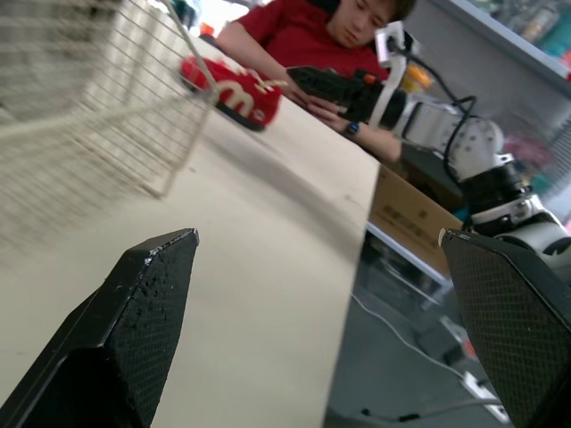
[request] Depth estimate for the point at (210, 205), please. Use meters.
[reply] 0.317 meters
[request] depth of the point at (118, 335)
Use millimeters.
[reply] 59 millimeters
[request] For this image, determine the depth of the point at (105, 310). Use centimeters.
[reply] 6.0 centimeters
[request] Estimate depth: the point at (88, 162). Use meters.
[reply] 0.271 meters
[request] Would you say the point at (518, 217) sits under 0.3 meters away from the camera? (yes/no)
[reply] no
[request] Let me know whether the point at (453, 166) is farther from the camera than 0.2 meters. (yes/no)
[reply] yes
